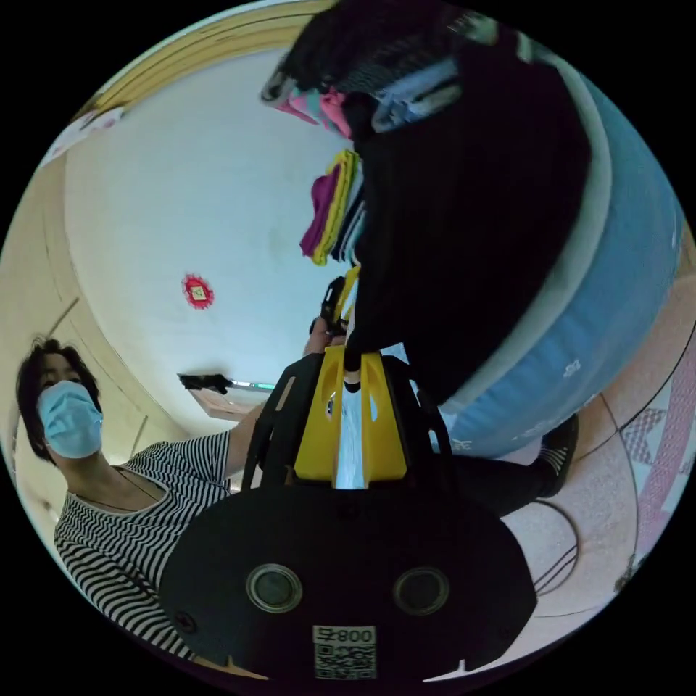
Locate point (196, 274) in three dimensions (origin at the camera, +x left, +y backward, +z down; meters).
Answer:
(1.076, -1.112, -0.552)

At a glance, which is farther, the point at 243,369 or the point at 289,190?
the point at 243,369

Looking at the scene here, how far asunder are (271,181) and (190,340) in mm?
1536

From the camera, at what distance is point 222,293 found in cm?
125.4

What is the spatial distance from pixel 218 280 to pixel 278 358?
33.23 inches

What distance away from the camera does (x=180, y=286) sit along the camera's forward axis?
1154 mm

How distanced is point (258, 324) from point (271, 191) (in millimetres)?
954

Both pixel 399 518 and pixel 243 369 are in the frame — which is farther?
pixel 243 369

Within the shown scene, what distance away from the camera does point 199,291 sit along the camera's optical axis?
121.0 centimetres

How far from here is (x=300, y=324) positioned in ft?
4.94

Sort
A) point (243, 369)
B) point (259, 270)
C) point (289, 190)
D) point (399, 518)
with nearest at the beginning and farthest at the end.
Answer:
point (399, 518), point (289, 190), point (259, 270), point (243, 369)

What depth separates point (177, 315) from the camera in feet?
4.37

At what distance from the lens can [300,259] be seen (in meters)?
1.13

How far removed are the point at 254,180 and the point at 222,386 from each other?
207.4 cm

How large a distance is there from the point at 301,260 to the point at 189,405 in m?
2.83

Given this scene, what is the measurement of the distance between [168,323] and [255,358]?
90.5 cm

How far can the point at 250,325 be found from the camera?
148.5 centimetres

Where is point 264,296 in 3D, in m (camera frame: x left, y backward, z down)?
(0.602, -1.306, -0.396)

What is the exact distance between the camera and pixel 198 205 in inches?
31.03

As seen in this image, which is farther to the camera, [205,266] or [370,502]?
[205,266]

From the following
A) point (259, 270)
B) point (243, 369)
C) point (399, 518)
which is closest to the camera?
point (399, 518)

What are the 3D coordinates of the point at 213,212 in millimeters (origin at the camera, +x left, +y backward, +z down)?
(799, -846, -814)

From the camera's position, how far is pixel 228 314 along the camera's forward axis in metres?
1.39
